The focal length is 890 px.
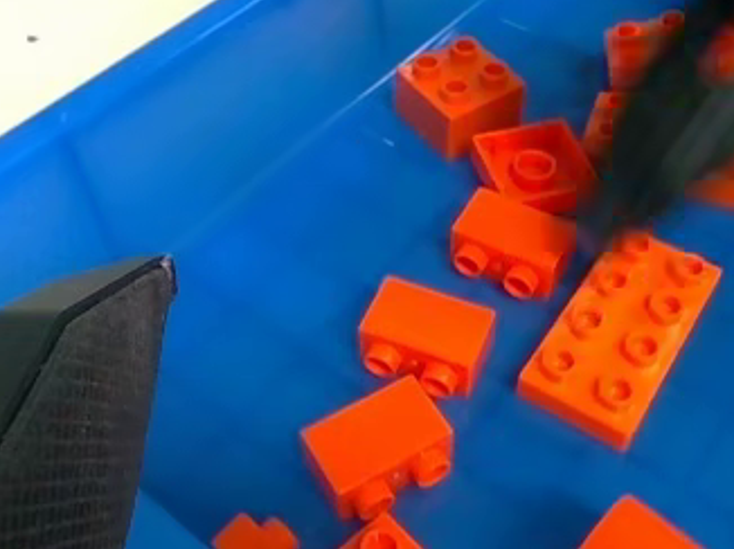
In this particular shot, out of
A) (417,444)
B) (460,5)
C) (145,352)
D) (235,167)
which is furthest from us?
(460,5)

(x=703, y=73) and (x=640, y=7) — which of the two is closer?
(x=703, y=73)

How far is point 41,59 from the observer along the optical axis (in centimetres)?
32.8

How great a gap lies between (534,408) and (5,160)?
0.455ft

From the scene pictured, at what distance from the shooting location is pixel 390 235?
26.0cm

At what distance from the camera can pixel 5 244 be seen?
211mm

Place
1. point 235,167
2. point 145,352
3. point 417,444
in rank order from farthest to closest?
point 235,167
point 417,444
point 145,352

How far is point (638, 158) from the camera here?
21.4 cm

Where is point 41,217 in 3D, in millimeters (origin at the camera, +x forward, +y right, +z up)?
(216, -79, 14)

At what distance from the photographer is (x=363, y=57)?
0.288 meters

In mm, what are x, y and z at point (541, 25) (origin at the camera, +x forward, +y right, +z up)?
(319, 64, 92)

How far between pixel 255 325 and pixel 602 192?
9.9cm

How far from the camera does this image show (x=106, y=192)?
0.229m

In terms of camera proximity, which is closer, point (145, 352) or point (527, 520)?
point (145, 352)

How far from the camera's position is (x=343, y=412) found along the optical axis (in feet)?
0.674

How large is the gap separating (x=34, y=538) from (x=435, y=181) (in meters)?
0.216

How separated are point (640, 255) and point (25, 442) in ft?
0.635

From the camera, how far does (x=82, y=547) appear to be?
74 millimetres

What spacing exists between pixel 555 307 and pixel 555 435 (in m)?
0.038

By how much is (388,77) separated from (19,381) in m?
0.248

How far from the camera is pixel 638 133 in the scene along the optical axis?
215 millimetres

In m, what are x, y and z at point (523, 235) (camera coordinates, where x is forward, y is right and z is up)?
(0.241, 0.043, 0.011)
